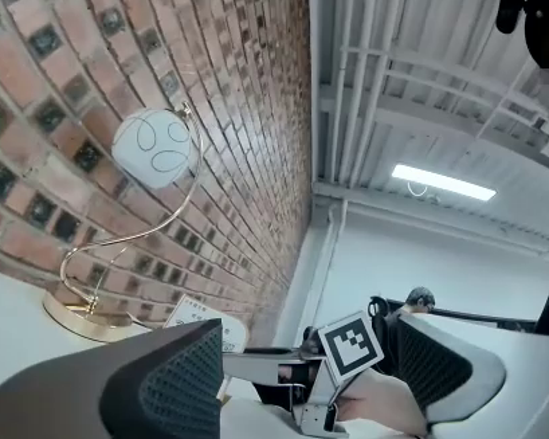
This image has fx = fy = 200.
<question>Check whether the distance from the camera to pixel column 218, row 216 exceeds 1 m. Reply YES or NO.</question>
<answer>NO</answer>
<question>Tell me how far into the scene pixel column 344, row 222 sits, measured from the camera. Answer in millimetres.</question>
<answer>2777 mm</answer>
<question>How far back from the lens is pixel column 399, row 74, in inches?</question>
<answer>48.0 in</answer>
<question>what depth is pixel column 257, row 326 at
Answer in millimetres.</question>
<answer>1632 mm</answer>
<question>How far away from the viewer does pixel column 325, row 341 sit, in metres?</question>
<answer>0.202 m</answer>
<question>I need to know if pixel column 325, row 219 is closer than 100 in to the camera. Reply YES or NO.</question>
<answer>NO</answer>
